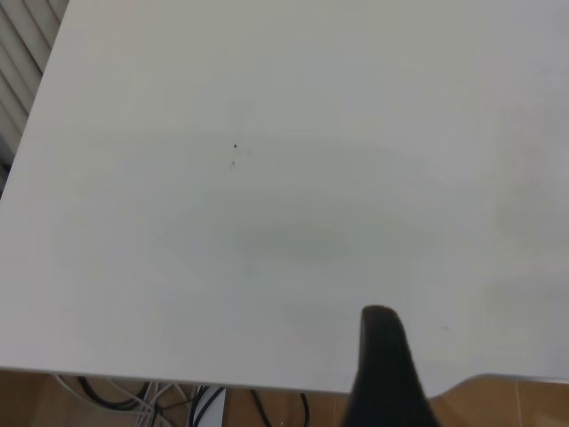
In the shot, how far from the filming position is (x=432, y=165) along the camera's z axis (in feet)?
1.798

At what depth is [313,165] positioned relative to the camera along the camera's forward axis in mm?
549

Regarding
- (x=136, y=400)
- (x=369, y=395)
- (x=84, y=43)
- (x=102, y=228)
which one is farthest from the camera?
(x=136, y=400)

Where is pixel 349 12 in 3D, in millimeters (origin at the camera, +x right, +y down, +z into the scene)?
(69, -242, 640)

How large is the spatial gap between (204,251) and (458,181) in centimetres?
25.6

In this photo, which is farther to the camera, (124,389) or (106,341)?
(124,389)

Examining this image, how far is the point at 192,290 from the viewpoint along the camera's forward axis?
0.491 meters

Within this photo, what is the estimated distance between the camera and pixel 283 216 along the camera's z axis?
524 millimetres

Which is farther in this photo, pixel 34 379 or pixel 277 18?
pixel 34 379

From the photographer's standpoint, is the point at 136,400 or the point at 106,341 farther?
the point at 136,400

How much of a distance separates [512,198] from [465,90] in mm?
135

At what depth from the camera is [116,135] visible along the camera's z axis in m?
0.565

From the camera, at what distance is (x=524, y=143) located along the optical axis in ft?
1.833

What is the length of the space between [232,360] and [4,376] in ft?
4.603

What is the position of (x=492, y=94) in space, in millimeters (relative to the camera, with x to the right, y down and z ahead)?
(216, -134, 587)

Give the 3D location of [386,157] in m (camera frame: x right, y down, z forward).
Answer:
(0.097, -0.063, 0.552)

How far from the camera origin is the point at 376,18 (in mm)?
636

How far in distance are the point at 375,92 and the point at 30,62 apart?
2.516ft

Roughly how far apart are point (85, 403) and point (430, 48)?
138.9cm

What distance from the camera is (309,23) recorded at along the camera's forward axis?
2.077ft

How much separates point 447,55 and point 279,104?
0.198 meters

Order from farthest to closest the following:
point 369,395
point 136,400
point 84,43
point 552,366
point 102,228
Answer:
point 136,400
point 84,43
point 102,228
point 552,366
point 369,395

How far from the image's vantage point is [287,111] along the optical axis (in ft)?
1.898
